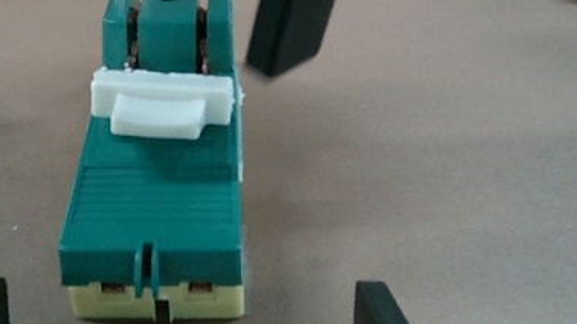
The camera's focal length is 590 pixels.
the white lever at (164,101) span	3.7 cm
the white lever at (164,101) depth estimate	15.7 cm
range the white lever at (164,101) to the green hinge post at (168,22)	3.7 cm
